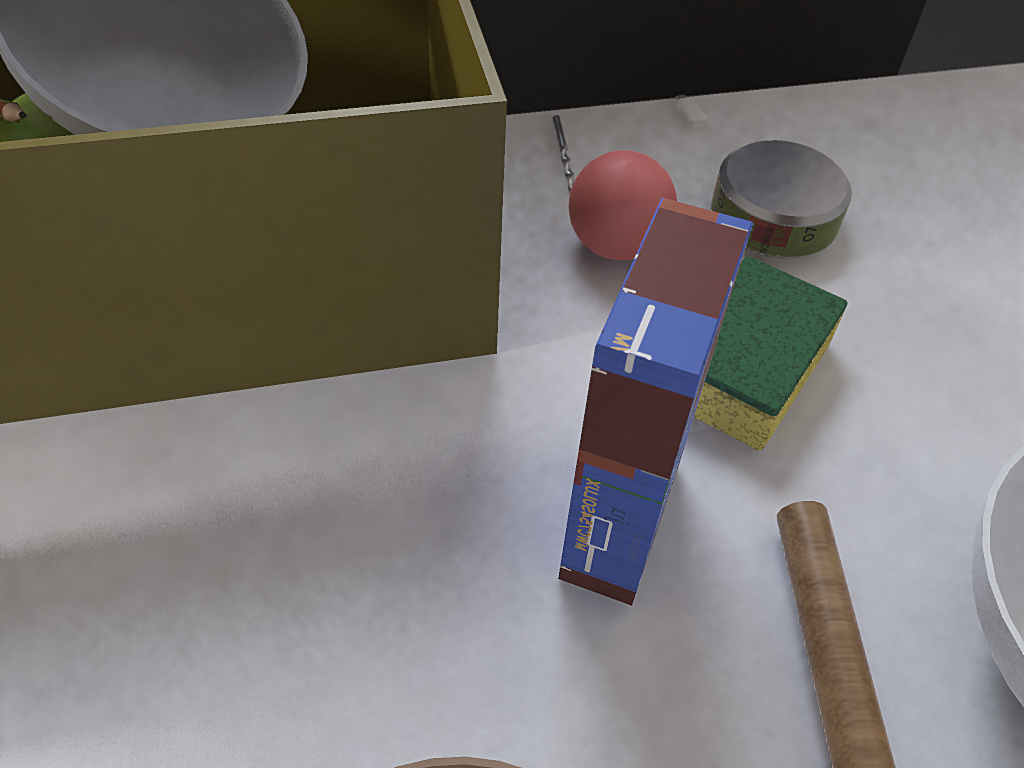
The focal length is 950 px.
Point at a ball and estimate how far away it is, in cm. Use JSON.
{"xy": [617, 202], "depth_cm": 55.7}
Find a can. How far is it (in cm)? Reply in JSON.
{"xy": [783, 197], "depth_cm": 59.8}
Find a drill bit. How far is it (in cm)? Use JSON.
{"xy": [563, 149], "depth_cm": 66.7}
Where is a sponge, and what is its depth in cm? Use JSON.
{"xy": [765, 351], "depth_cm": 51.1}
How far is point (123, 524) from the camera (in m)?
0.472
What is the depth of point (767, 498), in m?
0.496
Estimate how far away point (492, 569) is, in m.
0.464
